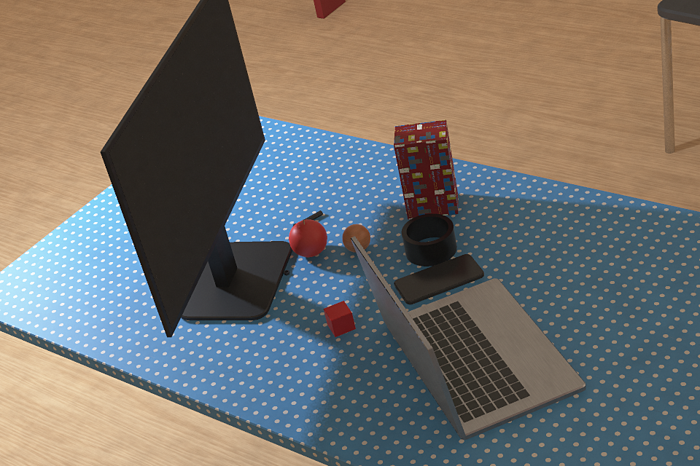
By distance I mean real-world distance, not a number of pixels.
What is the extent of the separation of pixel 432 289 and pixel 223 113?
487 millimetres

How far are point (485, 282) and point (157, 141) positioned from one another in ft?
1.995

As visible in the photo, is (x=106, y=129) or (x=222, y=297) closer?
(x=222, y=297)

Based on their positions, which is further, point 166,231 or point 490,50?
point 490,50

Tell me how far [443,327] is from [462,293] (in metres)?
0.089

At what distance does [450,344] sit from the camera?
6.424 ft

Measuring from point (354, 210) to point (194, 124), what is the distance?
1.415 ft

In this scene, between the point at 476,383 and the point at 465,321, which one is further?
the point at 465,321

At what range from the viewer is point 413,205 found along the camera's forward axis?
7.411ft

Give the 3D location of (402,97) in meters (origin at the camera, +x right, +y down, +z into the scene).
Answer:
(0.172, -0.447, 3.989)

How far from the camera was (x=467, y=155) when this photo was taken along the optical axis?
3.640m

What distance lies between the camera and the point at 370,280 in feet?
6.358

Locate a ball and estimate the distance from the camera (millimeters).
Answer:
(359, 234), 2193 millimeters

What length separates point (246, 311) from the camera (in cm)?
212.9

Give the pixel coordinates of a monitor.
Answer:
(195, 178)

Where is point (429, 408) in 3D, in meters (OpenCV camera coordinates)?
(0.123, 0.271, 1.868)

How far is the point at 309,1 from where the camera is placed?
15.513ft

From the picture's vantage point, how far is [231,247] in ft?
7.531

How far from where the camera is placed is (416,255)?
7.044 ft
